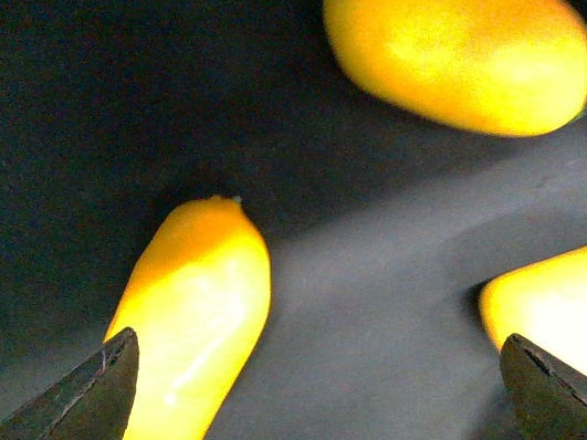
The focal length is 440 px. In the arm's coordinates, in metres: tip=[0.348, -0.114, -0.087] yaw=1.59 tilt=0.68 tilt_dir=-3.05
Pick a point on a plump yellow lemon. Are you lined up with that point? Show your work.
Plump yellow lemon: at (196, 301)
Spot straight below the gripper: (311, 331)
Gap right in the image ~ -0.045 m
Gap up in the image ~ 0.012 m
Image right, in the arm's axes = (cos(yaw), sin(yaw)) = (cos(1.59), sin(1.59)) = (-0.019, 1.000)
Image up, in the arm's axes = (-sin(yaw), cos(yaw)) = (-1.000, -0.019)
Move = gap right * image right + gap up * image up = -0.045 * (-0.019, 1.000) + 0.012 * (-1.000, -0.019) = (-0.011, -0.045) m
Goal = tip + move = (0.348, -0.114) + (-0.011, -0.045) = (0.337, -0.159) m
Distance to move = sqrt((-0.011)**2 + (-0.045)**2) = 0.046 m
Lined up (within 0.02 m)? 0.046 >= 0.02, so no
